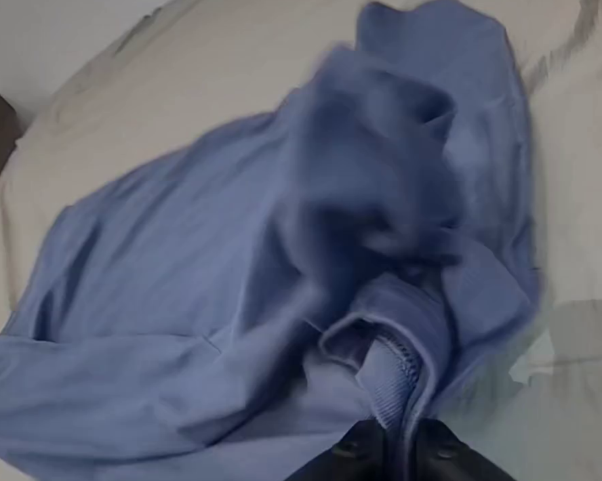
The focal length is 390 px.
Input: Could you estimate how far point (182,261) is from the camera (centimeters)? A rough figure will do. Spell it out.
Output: thirty-three centimetres
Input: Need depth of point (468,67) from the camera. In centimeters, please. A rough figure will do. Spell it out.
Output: twenty-seven centimetres
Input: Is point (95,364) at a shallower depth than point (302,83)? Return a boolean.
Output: true
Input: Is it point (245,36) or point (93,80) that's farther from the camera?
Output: point (93,80)
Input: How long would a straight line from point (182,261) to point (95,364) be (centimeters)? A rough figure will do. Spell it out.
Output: thirteen centimetres
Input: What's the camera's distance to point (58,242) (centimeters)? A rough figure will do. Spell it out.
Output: fifty-one centimetres
